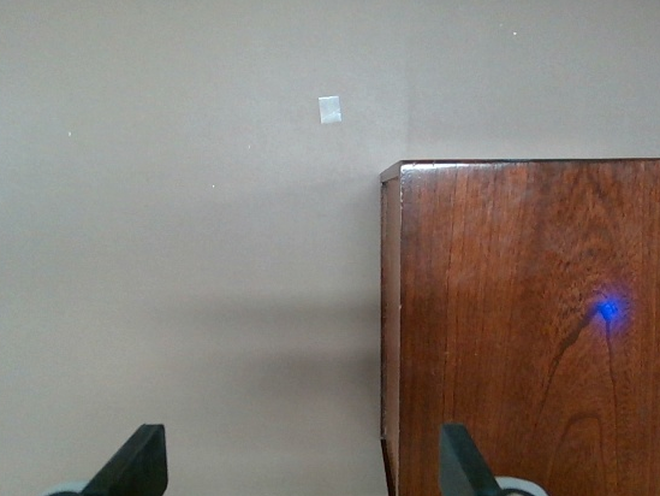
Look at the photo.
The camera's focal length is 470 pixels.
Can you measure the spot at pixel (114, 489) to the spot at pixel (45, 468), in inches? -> Close to 25.0 inches.
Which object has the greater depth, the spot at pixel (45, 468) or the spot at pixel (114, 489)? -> The spot at pixel (45, 468) is farther.
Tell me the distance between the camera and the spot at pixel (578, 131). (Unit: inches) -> Around 21.7 inches.
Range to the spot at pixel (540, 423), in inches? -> Around 14.7 inches.
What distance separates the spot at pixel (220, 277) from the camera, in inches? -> I'd say 22.7 inches.
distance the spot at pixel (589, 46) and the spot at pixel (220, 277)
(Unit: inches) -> Estimated: 20.1 inches.
